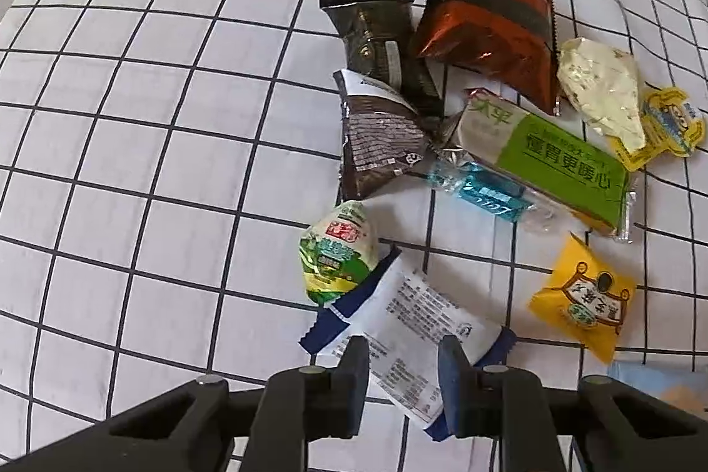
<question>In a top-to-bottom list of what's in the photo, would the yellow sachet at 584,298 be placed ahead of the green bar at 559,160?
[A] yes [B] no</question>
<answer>B</answer>
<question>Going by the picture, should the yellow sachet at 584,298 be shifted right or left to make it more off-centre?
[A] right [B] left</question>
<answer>A</answer>
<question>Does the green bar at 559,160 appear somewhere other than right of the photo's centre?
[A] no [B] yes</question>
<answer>A</answer>
